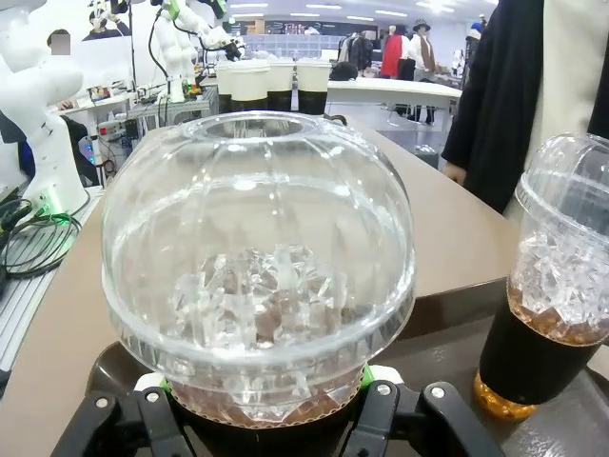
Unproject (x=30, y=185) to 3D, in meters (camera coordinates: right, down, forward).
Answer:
(-0.709, -0.135, 0.685)

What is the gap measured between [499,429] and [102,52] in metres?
2.73

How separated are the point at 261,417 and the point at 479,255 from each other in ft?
1.14

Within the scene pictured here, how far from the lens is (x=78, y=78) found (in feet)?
2.24

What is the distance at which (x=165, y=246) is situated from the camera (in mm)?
83

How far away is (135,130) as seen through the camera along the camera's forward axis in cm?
222.4

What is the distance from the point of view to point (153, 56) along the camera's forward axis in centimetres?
215.0

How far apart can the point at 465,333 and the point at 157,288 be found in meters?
0.25

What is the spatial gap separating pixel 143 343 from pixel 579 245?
0.16 m

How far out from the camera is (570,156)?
0.396 feet

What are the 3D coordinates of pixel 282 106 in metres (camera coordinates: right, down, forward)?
(-0.055, -0.319, 0.796)

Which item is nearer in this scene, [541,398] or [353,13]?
[541,398]

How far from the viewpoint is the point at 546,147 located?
0.14m

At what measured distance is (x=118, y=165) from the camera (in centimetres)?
270.1

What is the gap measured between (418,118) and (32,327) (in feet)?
18.52

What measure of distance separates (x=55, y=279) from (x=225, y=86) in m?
0.59

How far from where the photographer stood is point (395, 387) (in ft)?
0.32

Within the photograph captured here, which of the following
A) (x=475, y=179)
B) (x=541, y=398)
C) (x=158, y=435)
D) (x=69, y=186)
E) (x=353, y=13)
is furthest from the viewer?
(x=353, y=13)

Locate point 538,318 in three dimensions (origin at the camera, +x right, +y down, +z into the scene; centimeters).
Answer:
(11.4, 4.0, 13.9)

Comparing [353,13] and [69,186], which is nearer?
[69,186]

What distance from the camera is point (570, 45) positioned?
36.2 cm

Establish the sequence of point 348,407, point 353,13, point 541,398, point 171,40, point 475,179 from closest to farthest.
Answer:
point 348,407, point 541,398, point 475,179, point 171,40, point 353,13

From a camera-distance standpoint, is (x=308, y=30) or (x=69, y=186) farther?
(x=308, y=30)
